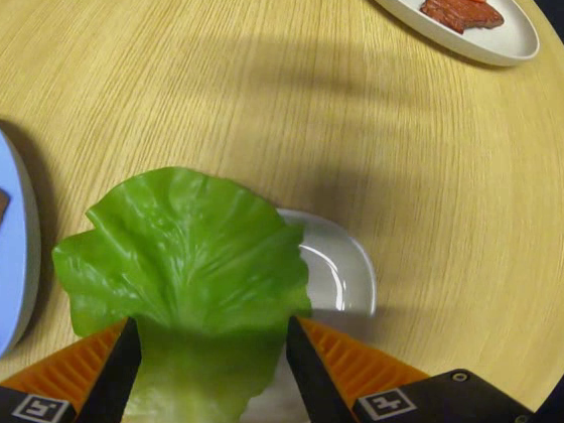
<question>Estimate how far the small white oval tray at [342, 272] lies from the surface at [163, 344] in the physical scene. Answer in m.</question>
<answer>0.101</answer>
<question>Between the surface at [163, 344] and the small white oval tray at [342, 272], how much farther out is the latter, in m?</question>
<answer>0.029</answer>
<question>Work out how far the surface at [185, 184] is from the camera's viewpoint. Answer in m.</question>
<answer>0.156</answer>
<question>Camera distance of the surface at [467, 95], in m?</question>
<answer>0.202</answer>
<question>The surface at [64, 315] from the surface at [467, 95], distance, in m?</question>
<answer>0.319</answer>
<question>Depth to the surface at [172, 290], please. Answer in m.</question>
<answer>0.147</answer>
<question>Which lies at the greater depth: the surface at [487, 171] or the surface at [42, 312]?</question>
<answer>surface at [487, 171]</answer>
